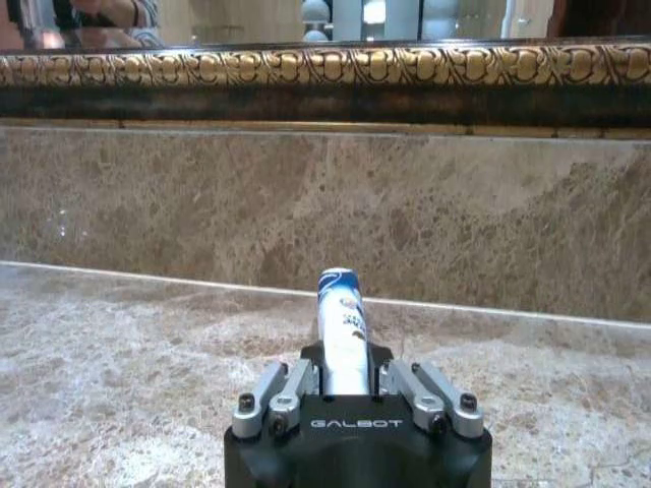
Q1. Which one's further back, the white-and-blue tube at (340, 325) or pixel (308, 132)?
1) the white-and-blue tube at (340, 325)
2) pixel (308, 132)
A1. 2

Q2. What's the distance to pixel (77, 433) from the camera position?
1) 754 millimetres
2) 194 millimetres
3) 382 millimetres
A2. 2

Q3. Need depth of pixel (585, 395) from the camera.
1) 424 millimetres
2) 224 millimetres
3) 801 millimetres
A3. 2

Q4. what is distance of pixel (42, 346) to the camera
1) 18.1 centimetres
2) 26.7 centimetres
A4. 2

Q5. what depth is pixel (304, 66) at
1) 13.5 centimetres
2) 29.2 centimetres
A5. 2

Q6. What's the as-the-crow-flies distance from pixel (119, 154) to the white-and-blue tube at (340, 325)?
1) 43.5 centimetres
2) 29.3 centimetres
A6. 2

